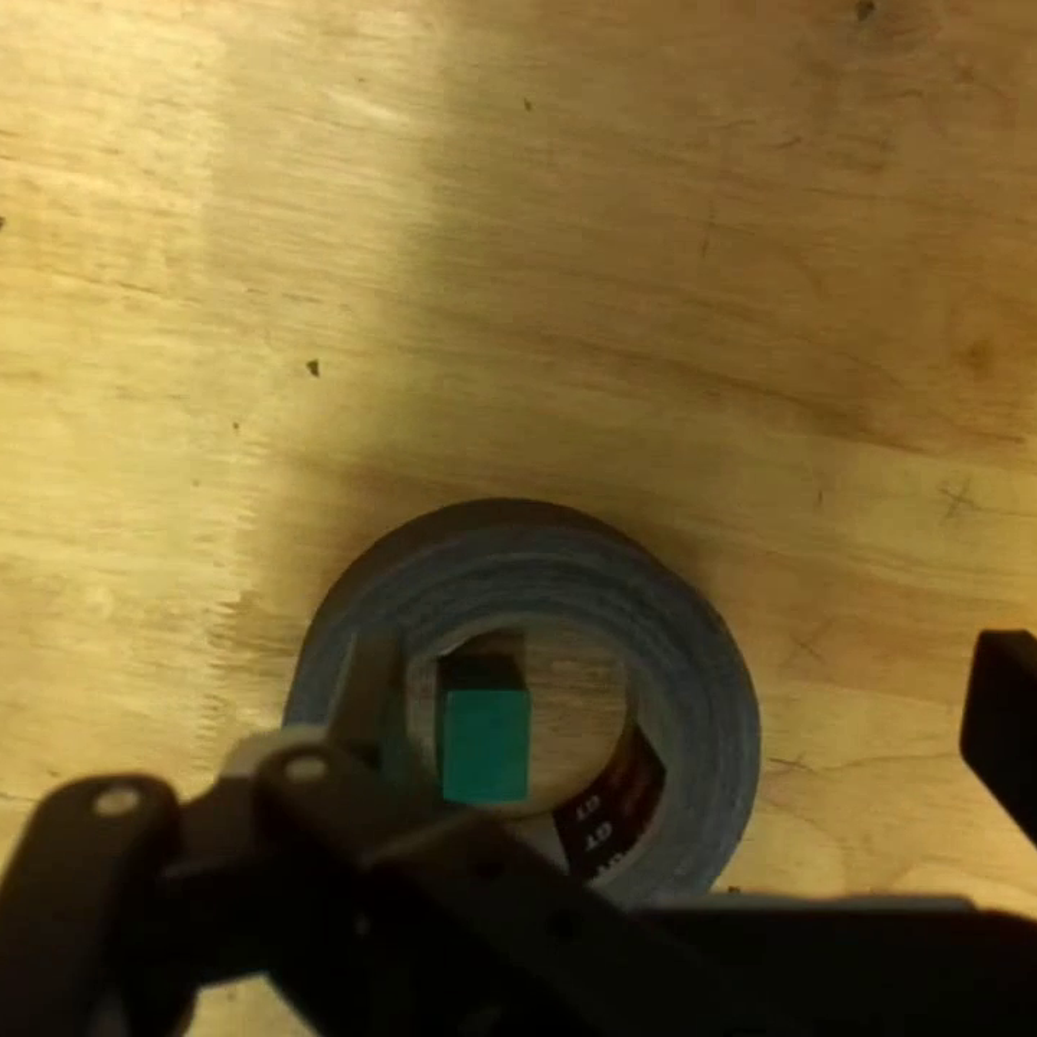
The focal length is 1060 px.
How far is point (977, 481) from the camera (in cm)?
32.6
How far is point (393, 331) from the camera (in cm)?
30.3
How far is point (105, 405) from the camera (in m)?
0.299
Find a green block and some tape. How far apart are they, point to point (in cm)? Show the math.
Green block: at (480, 710), depth ≈ 29.3 cm
Tape: at (486, 566), depth ≈ 26.3 cm
Gap across the image ≈ 4.1 cm
Depth gap = 29.3 - 26.3 = 3.0 cm
Distance = √(gap across the image² + depth gap²) = √(4.1² + 3.0²) = 5.1 cm
